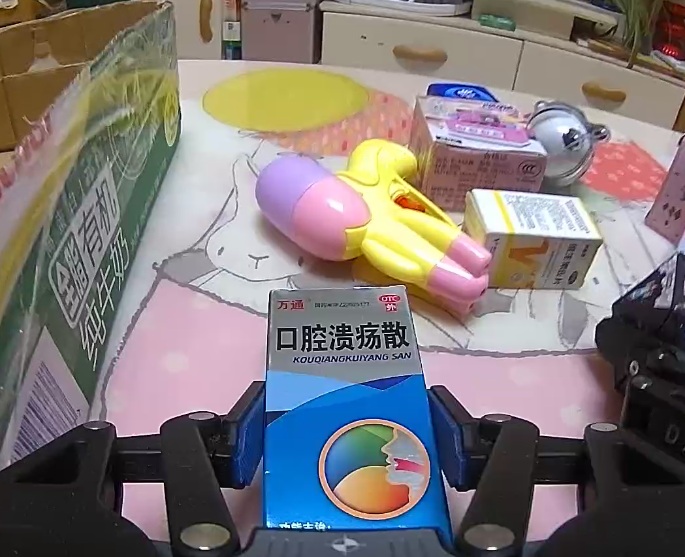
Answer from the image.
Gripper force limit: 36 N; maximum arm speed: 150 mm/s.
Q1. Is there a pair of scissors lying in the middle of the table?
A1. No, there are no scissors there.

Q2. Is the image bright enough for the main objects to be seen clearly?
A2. Yes, the scene is well lit and the main objects are clearly visible.

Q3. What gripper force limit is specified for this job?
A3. 36 N

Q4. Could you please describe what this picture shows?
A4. A black gripper holds a blue and silver medicine box above a table with a patterned covering, on which a yellow, pink and purple toy, several small boxes and a large green carton are placed.

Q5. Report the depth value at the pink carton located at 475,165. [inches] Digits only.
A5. 10.1

